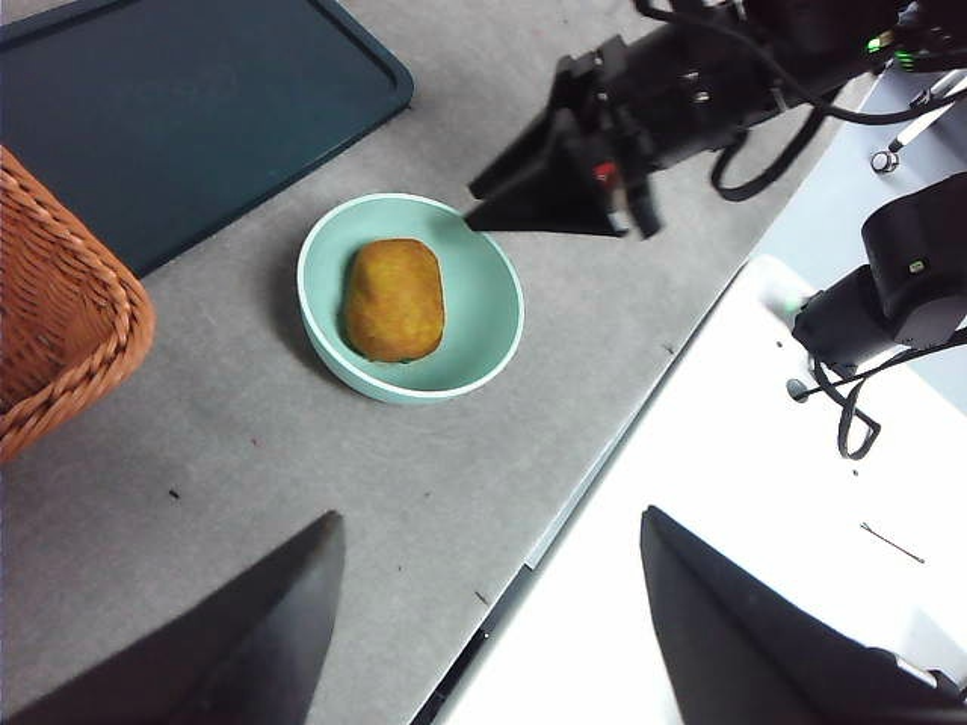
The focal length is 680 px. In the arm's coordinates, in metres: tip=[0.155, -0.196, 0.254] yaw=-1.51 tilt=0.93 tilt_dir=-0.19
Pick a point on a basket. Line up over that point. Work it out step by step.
Basket: at (76, 310)
Where the gripper would land: (335, 674)
Error right in the picture ~ -0.135 m
Error up in the picture ~ 0.136 m
Picture right, in the arm's axes = (cos(yaw), sin(yaw)) = (cos(-1.51), sin(-1.51)) = (0.061, -0.998)
Picture up, in the arm's axes = (-sin(yaw), cos(yaw)) = (0.998, 0.061)
Move = error right * picture right + error up * picture up = -0.135 * (0.061, -0.998) + 0.136 * (0.998, 0.061) = (0.127, 0.143) m
New position = tip + move = (0.155, -0.196) + (0.127, 0.143) = (0.282, -0.053) m
Distance to move = sqrt(0.127**2 + 0.143**2) = 0.191 m
Lined up before the move (within 0.02 m)? 0.191 >= 0.02, so no
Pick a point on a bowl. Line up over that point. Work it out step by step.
Bowl: at (481, 286)
Where the gripper would land: (335, 674)
Error right in the picture ~ 0.057 m
Error up in the picture ~ 0.209 m
Picture right, in the arm's axes = (cos(yaw), sin(yaw)) = (cos(-1.51), sin(-1.51)) = (0.061, -0.998)
Picture up, in the arm's axes = (-sin(yaw), cos(yaw)) = (0.998, 0.061)
Move = error right * picture right + error up * picture up = 0.057 * (0.061, -0.998) + 0.209 * (0.998, 0.061) = (0.212, -0.044) m
New position = tip + move = (0.155, -0.196) + (0.212, -0.044) = (0.367, -0.240) m
Distance to move = sqrt(0.212**2 + (-0.044)**2) = 0.217 m
Lined up before the move (within 0.02 m)? 0.217 >= 0.02, so no
